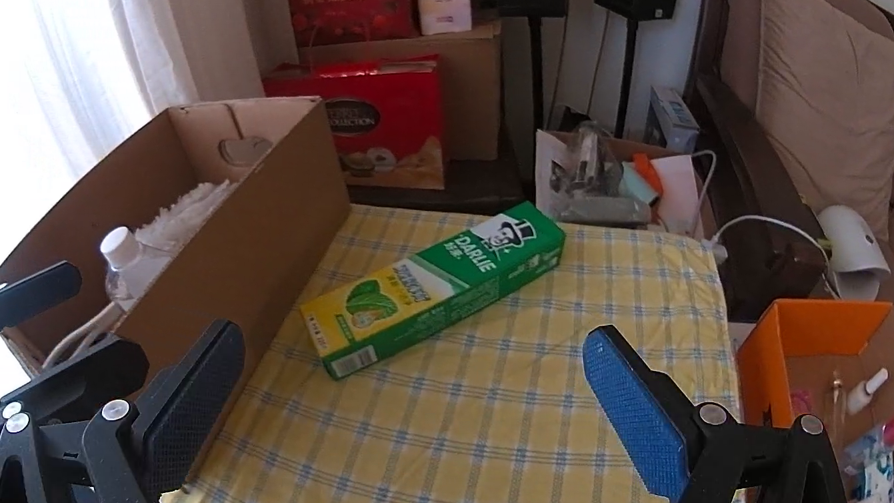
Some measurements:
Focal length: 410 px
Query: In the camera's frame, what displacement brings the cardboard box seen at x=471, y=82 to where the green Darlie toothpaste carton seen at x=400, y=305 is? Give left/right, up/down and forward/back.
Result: 0.114 m left, 0.299 m down, 0.413 m back.
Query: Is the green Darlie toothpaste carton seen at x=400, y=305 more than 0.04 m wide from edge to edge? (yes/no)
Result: Yes.
